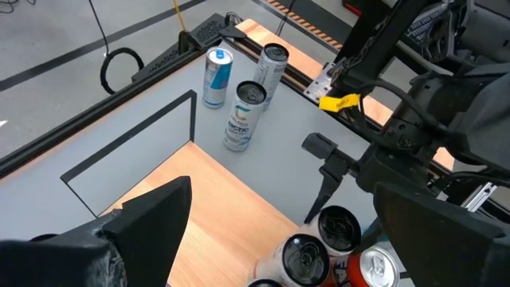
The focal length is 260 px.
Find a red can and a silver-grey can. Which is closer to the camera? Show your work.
Red can: at (365, 269), depth ≈ 31.3 cm
Silver-grey can: at (273, 60), depth ≈ 51.2 cm
Compare the depths: 31.3 < 51.2
Closer to the camera: red can
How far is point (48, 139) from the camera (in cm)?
45.7
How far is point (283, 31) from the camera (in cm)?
233.2
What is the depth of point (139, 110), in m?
0.55
